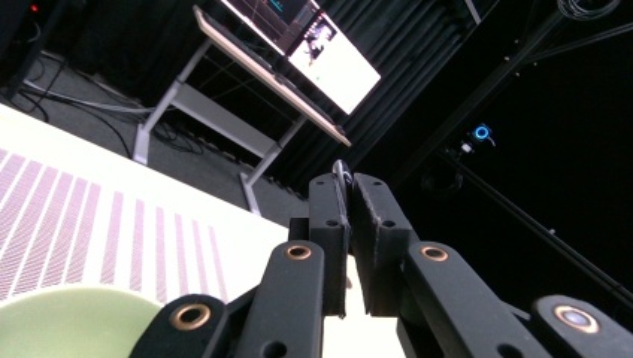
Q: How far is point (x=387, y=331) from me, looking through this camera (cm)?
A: 53.1 centimetres
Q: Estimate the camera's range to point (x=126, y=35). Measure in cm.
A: 184.2 centimetres
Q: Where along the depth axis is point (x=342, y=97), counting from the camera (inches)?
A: 85.2 inches
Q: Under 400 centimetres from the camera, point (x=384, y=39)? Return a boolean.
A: true
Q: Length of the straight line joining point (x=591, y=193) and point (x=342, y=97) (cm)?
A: 141.6 centimetres
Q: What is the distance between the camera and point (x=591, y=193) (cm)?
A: 122.1 centimetres
